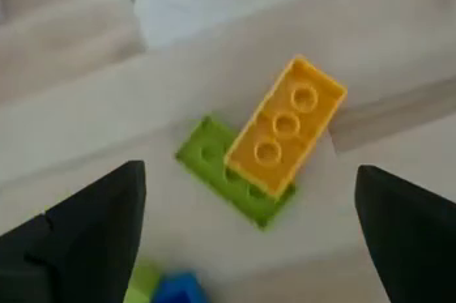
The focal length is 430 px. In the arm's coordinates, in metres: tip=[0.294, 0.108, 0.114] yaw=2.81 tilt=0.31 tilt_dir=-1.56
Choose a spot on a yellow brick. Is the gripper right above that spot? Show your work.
Yellow brick: pixel (286, 126)
Spot straight below the gripper: (254, 131)
Gap right in the picture: about 0.015 m
Gap up in the picture: about 0.002 m
Picture right, in the arm's axes = (cos(yaw), sin(yaw)) = (cos(2.81), sin(2.81)) = (-0.946, 0.326)
Picture up, in the arm's axes = (-sin(yaw), cos(yaw)) = (-0.326, -0.946)
Move = gap right * picture right + gap up * picture up = 0.015 * (-0.946, 0.326) + 0.002 * (-0.326, -0.946) = (-0.015, 0.003) m
New position = tip + move = (0.294, 0.108) + (-0.015, 0.003) = (0.279, 0.111) m
Length of the move = sqrt((-0.015)^2 + 0.003^2) = 0.015 m
Lined up (within 0.02 m)? 0.015 < 0.02, so yes
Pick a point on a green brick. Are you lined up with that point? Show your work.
Green brick: pixel (225, 170)
Spot straight below the gripper: (254, 131)
Gap right in the picture: about -0.015 m
Gap up in the picture: about -0.023 m
Picture right, in the arm's axes = (cos(yaw), sin(yaw)) = (cos(2.81), sin(2.81)) = (-0.946, 0.326)
Picture up, in the arm's axes = (-sin(yaw), cos(yaw)) = (-0.326, -0.946)
Move = gap right * picture right + gap up * picture up = -0.015 * (-0.946, 0.326) + (-0.023) * (-0.326, -0.946) = (0.022, 0.017) m
New position = tip + move = (0.294, 0.108) + (0.022, 0.017) = (0.316, 0.125) m
Length of the move = sqrt(0.022^2 + 0.017^2) = 0.028 m
Lined up (within 0.02 m)? 0.028 >= 0.02, so no
